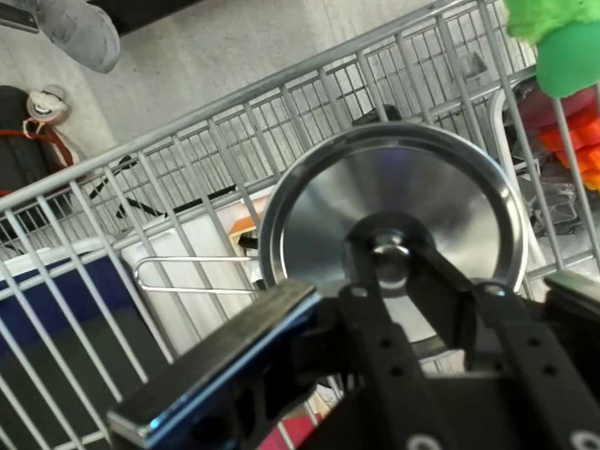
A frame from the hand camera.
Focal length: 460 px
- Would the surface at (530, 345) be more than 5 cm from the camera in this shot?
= Yes.
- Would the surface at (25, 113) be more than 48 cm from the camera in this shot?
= Yes.
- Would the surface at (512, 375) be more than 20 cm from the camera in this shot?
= No.
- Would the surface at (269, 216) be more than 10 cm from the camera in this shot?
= Yes.
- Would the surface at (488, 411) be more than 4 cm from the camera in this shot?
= Yes.
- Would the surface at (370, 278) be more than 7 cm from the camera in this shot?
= Yes.
